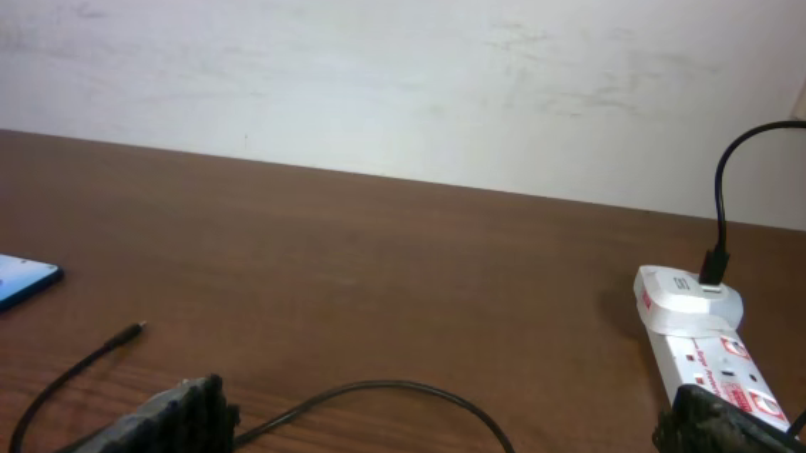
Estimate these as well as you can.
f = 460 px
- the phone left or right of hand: left
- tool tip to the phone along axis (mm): 254
